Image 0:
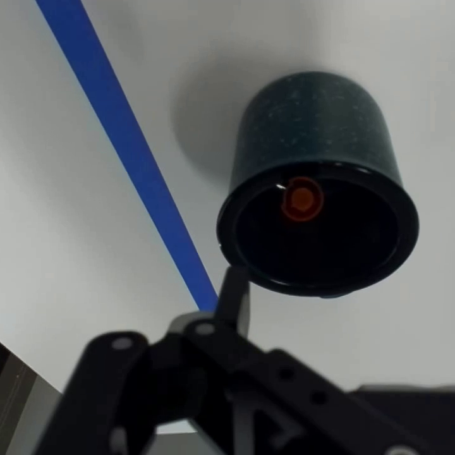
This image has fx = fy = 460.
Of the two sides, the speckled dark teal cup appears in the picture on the right.
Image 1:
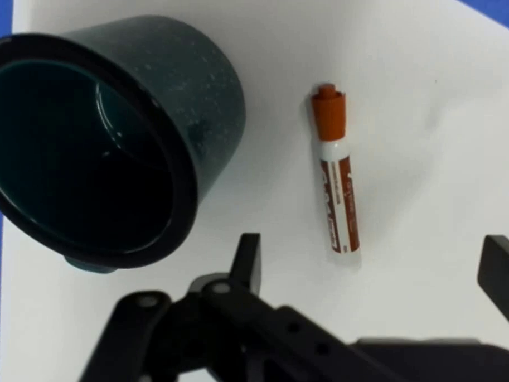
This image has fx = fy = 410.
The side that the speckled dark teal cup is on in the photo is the left.
